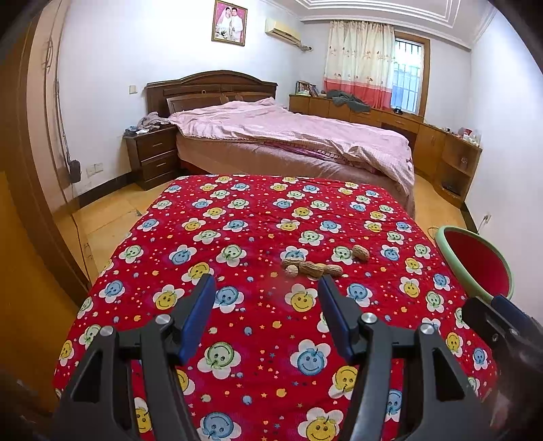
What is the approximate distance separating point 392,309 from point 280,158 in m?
1.051

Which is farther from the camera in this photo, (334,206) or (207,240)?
(334,206)

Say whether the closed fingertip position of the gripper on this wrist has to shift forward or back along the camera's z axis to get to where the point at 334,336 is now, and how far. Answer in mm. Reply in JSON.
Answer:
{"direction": "back", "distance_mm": 49}

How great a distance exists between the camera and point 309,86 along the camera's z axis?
10.537 feet

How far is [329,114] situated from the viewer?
3.042 m

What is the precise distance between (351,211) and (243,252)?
240mm

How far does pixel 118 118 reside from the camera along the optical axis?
1.381m

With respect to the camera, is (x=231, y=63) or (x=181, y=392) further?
(x=231, y=63)

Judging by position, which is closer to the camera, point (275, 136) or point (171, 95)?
point (275, 136)

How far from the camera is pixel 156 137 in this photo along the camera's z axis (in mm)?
1511

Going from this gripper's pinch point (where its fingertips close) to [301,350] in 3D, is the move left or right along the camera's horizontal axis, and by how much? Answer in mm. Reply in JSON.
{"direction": "right", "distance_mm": 32}

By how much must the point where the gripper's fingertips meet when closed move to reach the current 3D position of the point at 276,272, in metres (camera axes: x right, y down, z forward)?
(0.010, 0.027, 0.132)

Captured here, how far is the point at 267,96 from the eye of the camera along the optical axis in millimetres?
2747

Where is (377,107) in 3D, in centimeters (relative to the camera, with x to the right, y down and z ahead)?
(177.6, -192.3, 270.3)

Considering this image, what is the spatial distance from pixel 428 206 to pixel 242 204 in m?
2.168

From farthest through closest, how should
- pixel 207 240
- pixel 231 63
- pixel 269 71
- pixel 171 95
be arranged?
pixel 269 71
pixel 231 63
pixel 171 95
pixel 207 240

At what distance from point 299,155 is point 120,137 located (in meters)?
1.687

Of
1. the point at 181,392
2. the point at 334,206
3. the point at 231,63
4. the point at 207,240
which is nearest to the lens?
the point at 181,392

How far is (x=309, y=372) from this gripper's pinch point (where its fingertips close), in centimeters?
11.2

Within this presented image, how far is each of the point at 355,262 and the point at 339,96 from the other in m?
3.483

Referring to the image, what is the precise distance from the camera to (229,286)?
0.240 metres

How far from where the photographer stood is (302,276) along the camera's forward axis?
0.256m

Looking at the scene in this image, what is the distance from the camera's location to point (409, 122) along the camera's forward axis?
91.07 inches

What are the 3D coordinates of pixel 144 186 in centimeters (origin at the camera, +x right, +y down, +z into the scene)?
(-112.8, -34.3, 163.0)

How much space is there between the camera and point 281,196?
43.4cm

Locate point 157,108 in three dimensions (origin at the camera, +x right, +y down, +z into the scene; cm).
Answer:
(-112.6, -116.6, 164.9)

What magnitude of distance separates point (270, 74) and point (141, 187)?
257.0 centimetres
